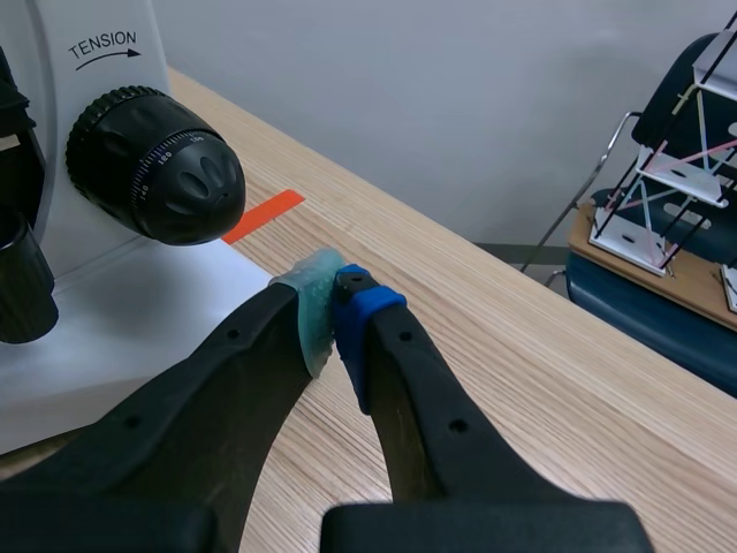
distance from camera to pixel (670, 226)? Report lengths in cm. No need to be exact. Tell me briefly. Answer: 99 cm.
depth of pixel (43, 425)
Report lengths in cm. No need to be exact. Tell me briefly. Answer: It's roughly 20 cm from the lens.
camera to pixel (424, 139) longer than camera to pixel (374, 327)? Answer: yes
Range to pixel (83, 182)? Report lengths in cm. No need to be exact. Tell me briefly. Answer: 18 cm or so.
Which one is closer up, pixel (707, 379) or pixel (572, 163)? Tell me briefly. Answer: I'd say pixel (707, 379).
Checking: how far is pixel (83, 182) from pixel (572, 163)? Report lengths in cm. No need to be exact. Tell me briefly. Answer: It comes to 123 cm.
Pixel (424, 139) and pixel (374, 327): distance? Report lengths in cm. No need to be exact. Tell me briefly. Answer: Approximately 105 cm.
